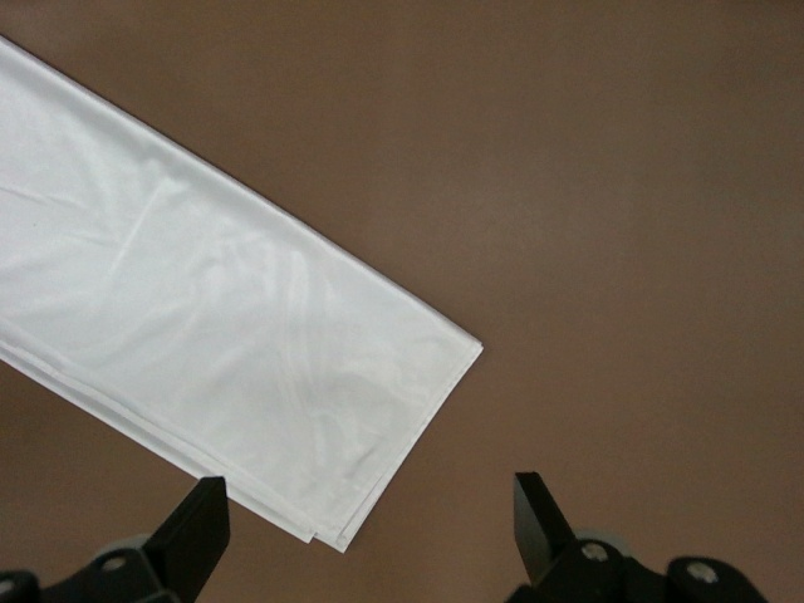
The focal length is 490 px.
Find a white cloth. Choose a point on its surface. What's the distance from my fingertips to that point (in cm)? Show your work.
Where the fingertips would meet: at (373, 480), depth ≈ 16.4 cm
White cloth: at (168, 300), depth ≈ 61.7 cm
Ahead = object depth − fingertip depth = 61.7 − 16.4 = 45.3 cm
Right of the fingertips ≈ -29.0 cm
Down from the fingertips ≈ -6.3 cm
Total distance = √(ahead² + right² + down²) = √(45.3² + (-29.0)² + (-6.3)²) = 54.2 cm
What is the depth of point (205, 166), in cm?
60.1
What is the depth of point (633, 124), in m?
0.60
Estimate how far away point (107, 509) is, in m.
0.65
